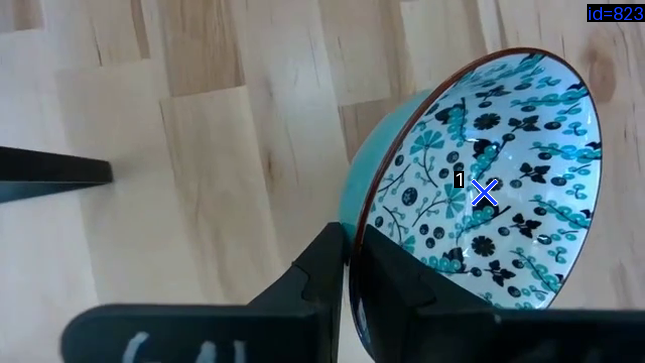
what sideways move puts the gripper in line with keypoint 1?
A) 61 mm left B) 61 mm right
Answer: B)
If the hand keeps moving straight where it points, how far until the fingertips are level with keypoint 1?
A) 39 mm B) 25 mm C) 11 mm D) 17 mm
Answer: A)
